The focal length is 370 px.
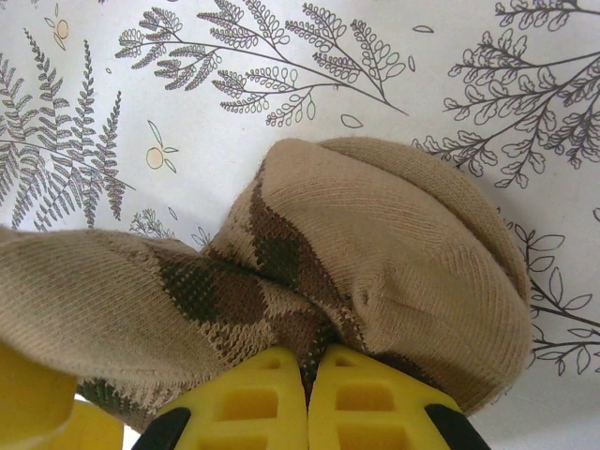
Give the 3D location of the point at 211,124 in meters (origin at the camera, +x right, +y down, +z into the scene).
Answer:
(-0.030, -0.033, 0.120)

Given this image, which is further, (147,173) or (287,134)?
(147,173)

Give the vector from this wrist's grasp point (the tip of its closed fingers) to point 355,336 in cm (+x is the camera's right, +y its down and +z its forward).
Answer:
(1.1, -0.9, -0.7)

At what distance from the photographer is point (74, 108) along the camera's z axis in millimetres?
152

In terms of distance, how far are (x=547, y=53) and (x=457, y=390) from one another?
0.246 ft

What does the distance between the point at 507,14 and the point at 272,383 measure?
93 millimetres

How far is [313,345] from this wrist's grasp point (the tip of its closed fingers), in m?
0.011

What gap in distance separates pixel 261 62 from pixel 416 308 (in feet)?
0.268

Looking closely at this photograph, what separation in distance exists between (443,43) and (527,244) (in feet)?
0.166

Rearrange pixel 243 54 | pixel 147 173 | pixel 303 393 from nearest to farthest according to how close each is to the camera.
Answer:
pixel 303 393 → pixel 243 54 → pixel 147 173

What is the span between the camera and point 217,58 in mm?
116

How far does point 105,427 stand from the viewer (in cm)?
11.3

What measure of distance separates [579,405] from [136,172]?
15.1 centimetres

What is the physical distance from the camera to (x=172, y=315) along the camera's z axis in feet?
0.253

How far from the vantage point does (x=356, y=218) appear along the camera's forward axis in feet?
0.264

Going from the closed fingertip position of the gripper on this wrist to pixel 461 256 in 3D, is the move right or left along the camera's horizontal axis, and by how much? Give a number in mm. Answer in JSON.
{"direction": "right", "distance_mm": 30}

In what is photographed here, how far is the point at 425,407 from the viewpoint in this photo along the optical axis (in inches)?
2.43

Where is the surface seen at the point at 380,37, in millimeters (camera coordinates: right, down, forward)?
(20, -48, 92)

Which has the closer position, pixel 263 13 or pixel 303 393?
pixel 303 393

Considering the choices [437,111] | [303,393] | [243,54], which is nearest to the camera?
[303,393]

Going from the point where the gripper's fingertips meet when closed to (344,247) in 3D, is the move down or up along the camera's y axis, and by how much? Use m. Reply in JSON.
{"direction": "up", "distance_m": 0.030}

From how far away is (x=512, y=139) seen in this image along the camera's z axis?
8.2 centimetres

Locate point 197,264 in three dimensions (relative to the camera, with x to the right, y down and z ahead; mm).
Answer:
(-25, 9, 86)

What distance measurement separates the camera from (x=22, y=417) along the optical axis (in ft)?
0.213

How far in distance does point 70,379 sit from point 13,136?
0.155 m

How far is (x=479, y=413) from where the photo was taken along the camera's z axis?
92mm

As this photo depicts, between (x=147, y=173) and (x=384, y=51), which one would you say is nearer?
(x=384, y=51)
